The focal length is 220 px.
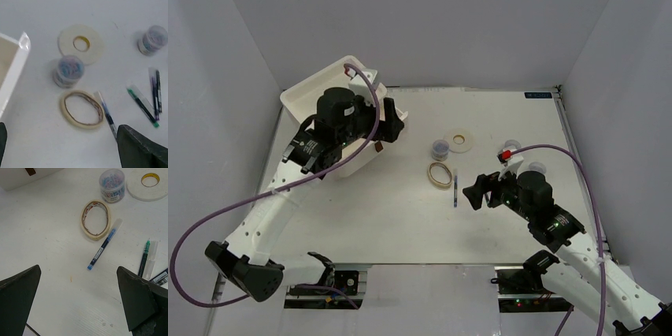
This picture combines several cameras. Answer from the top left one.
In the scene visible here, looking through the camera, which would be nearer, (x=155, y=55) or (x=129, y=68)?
(x=129, y=68)

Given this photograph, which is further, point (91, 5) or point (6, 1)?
point (91, 5)

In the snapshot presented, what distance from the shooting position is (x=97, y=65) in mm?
549

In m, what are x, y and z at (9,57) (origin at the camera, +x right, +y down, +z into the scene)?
(-0.102, -0.036, 0.296)

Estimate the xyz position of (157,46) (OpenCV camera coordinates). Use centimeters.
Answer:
(17.9, -9.1, 56.4)

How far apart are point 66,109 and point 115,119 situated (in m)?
0.122

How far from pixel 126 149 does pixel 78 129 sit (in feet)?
1.194

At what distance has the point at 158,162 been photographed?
0.083 m

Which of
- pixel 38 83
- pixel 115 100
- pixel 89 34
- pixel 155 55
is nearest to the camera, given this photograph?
pixel 38 83

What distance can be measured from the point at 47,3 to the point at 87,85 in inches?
9.15

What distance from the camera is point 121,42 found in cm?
59.4

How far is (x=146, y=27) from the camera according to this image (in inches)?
25.10

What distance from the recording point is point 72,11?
581 millimetres

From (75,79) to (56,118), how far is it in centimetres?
9.3

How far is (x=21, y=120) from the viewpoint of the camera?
0.450 metres

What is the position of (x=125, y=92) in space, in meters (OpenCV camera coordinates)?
(0.102, 0.021, 0.549)

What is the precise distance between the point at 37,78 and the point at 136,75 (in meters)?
0.253

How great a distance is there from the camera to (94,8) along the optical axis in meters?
0.605

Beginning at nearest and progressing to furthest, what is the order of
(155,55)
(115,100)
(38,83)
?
(38,83) → (115,100) → (155,55)

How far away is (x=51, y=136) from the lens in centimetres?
45.8

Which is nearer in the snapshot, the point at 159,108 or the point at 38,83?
the point at 38,83

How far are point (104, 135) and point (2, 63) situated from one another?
0.938ft

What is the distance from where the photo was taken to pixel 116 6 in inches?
24.82
